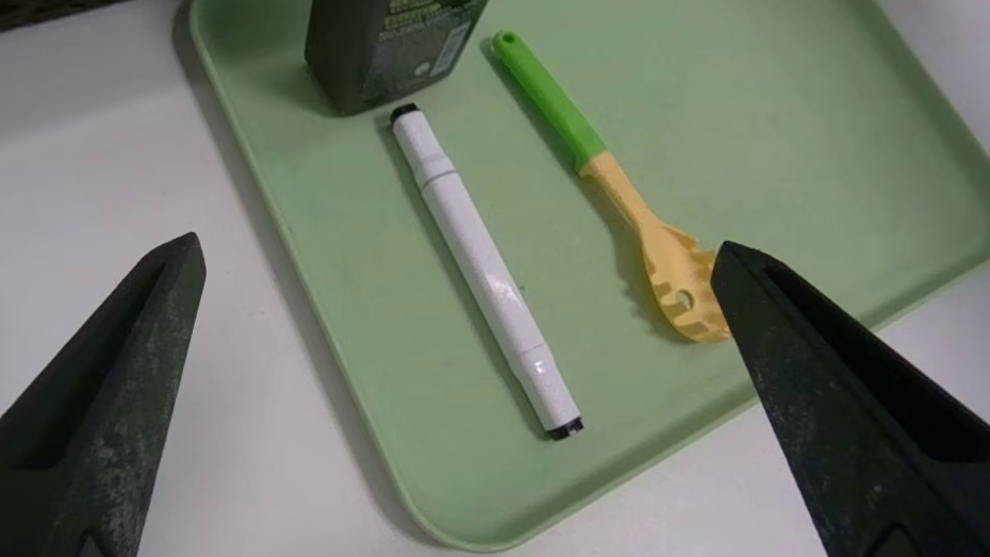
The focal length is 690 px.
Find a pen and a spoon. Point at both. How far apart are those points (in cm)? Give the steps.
Pen: pixel (484, 267), depth ≈ 27.9 cm
Spoon: pixel (607, 181), depth ≈ 30.9 cm
Difference across the image ≈ 7.1 cm
Depth difference = 30.9 - 27.9 = 3.0 cm
Straight-line distance = √(difference across the image² + depth difference²) = √(7.1² + 3.0²) = 7.7 cm
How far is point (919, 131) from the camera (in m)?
0.391
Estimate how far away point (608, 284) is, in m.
0.306
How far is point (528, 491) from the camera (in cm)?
26.6
